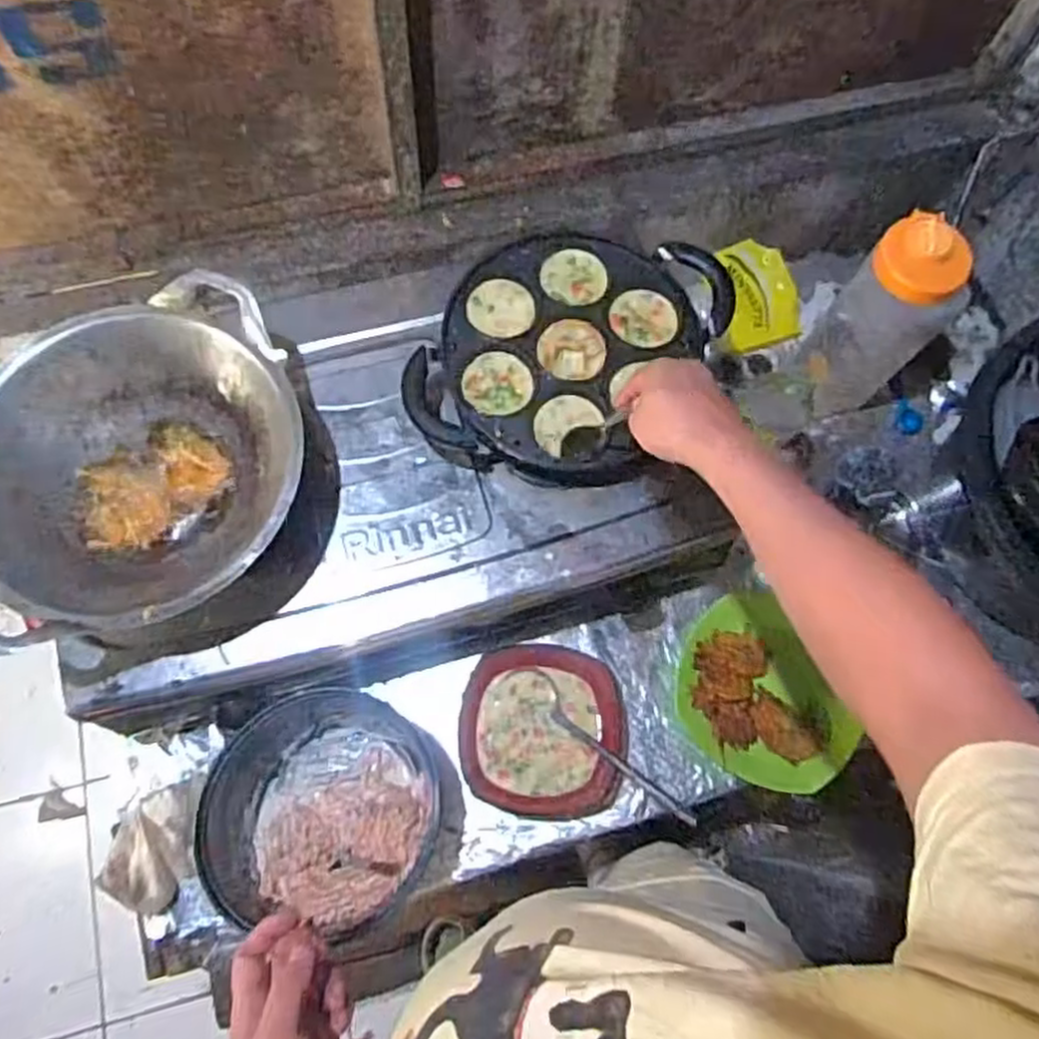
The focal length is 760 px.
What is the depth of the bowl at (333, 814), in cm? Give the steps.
Edges: (326, 688), (328, 940)
True span ≈ 27.0 cm
Span in the image = √((328 − 326)² + (940 − 688)²) = 252 px
Distance from the camera = focal length × true span / span in the image = 760 × 27.0 / 252 = 81.4 cm
